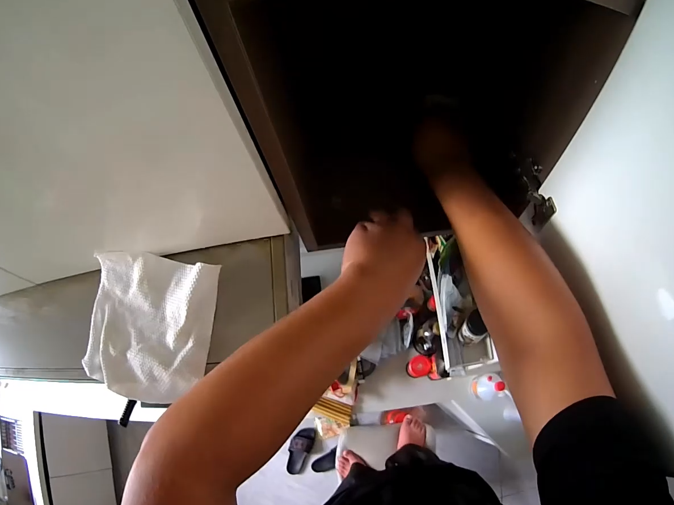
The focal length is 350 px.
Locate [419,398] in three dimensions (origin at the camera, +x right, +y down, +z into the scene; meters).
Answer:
(0.285, 0.495, 1.095)

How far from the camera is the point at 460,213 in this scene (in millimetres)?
375

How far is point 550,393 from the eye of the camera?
227mm

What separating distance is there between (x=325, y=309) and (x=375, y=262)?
0.247 feet

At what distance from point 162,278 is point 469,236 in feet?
1.193

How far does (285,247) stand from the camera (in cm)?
40.4

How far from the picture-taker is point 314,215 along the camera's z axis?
0.490 meters

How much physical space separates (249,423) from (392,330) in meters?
0.856

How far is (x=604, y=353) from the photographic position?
262 mm

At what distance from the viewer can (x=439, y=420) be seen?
1.494 m

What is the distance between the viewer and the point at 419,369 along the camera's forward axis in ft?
3.124

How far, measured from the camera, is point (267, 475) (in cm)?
146.9

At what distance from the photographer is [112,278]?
38.5 cm

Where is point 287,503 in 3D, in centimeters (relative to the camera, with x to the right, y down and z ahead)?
(-25.4, 127.9, 143.8)

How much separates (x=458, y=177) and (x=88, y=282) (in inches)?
21.11

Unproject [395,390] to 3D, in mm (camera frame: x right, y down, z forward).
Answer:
(192, 443, 1048)
